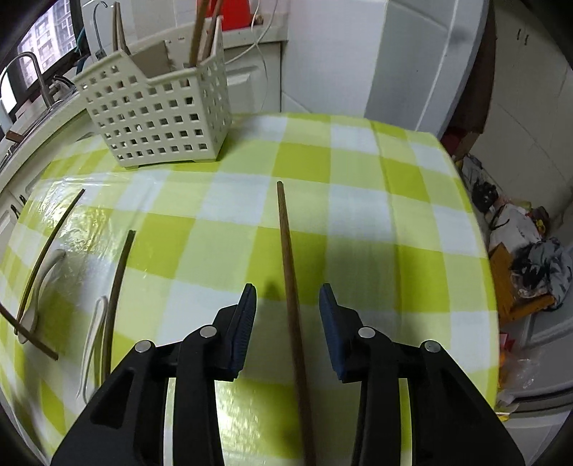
(1) Order the table at 358,200 and the brown chopstick at 288,258 by distance to the camera: which is closest?
1) the table
2) the brown chopstick
Solution: 2) the brown chopstick
(2) How much distance separates the camera from point 333,317?
1) 0.09 m
2) 0.05 m
Solution: 1) 0.09 m
(3) What depth does the camera see point 289,240 at?
1) 0.17 m
2) 0.12 m
Solution: 1) 0.17 m
(4) how far is it the brown chopstick at 288,258 to the table at 358,200
1) 0.09 m
2) 0.19 m
3) 0.02 m
4) 0.04 m
Solution: 1) 0.09 m
(5) what depth is point 337,340 at
1) 0.08 m
2) 0.29 m
3) 0.04 m
4) 0.15 m
Solution: 1) 0.08 m
(6) What is the distance between point 289,240 and point 337,340, measured point to point?
1) 0.06 m
2) 0.03 m
3) 0.10 m
Solution: 3) 0.10 m
